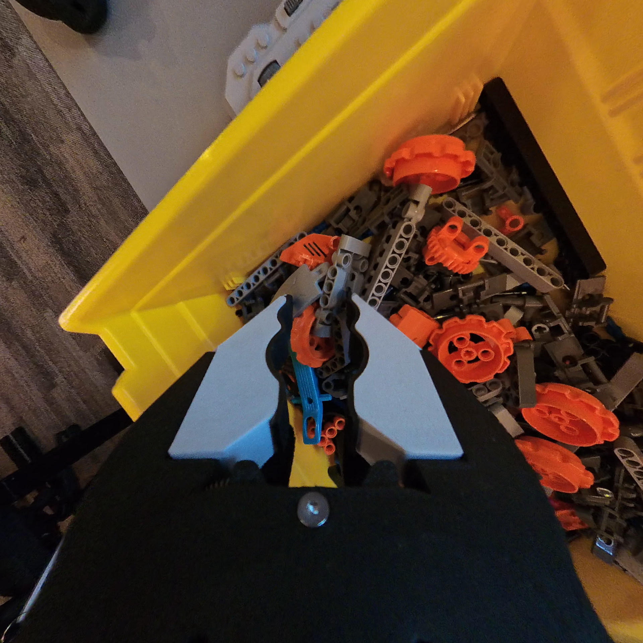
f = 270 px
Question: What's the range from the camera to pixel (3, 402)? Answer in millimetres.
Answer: That's 1562 mm.

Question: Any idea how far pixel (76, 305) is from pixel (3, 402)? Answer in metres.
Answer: Somewhere around 2.326 m.

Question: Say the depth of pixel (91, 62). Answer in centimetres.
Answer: Pixel (91, 62) sits about 18.2 cm away.

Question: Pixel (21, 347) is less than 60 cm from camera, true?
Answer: No

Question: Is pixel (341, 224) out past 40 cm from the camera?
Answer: No

